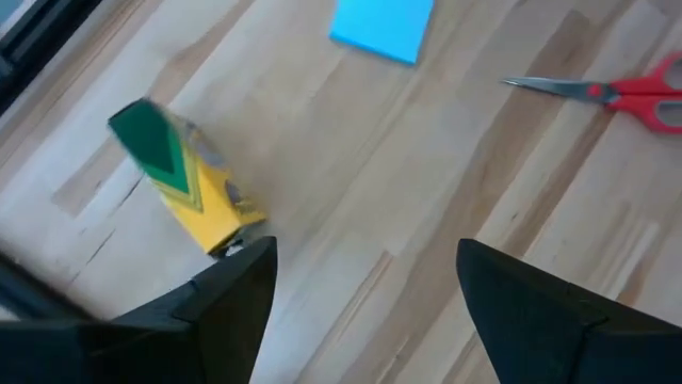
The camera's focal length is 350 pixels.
Input: Horizontal alignment with the box near (188, 187) requires moving which way, left or right?
Output: Left.
Input: Determine if the end effector, advanced 200 millimetres along its pointing direction, would still be short of the box near (188, 187). Yes or no?
Output: No.
